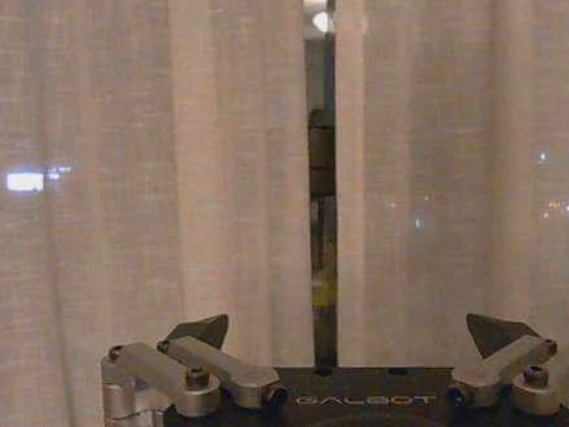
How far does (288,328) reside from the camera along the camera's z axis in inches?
21.74

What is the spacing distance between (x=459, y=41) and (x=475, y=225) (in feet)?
0.639

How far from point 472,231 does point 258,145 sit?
0.247m

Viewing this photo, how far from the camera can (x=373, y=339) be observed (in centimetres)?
55.8

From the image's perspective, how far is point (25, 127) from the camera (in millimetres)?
557

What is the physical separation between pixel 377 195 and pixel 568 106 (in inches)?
8.77

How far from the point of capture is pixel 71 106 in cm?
55.1

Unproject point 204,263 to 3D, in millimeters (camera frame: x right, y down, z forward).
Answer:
(-80, 51, 521)

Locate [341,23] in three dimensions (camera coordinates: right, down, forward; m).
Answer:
(0.060, -0.200, 0.528)

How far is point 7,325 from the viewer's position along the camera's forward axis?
0.569 m

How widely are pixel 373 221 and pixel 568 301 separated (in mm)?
234

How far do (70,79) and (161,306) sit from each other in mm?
260

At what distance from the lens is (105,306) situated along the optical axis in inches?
22.52

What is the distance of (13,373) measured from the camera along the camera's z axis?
57.5 cm

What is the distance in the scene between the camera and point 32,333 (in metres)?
0.572

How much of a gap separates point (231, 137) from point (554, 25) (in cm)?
35.5

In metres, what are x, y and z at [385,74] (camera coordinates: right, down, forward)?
(0.106, -0.147, 0.527)

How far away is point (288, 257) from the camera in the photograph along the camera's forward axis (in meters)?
0.543
